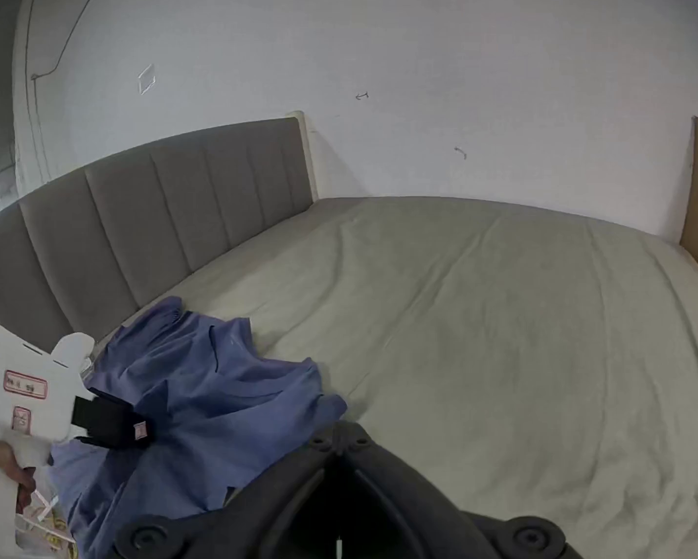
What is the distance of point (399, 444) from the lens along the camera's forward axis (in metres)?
0.209

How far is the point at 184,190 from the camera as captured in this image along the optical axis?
1.964 feet

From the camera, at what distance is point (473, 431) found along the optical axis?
0.678 feet

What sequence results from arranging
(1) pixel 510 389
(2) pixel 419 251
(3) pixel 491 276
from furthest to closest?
1. (2) pixel 419 251
2. (3) pixel 491 276
3. (1) pixel 510 389

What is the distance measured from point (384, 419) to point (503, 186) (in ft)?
2.933

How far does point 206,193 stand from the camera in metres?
0.660

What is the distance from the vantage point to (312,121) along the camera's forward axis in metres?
1.002

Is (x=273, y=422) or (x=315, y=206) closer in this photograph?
(x=273, y=422)

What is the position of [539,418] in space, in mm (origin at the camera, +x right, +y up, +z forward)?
(183, -125, 200)

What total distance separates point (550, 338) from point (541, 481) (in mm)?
191

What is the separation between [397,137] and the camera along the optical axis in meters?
0.910

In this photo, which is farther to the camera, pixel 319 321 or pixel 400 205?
pixel 400 205

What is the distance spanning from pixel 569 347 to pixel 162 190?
816 mm

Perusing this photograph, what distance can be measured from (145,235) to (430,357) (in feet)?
2.057

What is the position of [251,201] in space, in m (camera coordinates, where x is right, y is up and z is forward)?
(-0.298, 0.244, 0.806)

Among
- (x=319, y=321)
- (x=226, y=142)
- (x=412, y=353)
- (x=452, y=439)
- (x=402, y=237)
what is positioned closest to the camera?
(x=452, y=439)

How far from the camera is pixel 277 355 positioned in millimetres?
332

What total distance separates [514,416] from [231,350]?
1.066 ft

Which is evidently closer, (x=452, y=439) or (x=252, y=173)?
(x=452, y=439)

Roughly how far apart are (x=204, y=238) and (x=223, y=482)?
2.083 ft

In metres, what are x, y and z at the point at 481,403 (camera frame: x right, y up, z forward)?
(0.129, -0.116, 0.231)

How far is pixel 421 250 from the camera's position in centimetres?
54.4

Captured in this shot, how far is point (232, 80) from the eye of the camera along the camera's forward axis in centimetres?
102.2
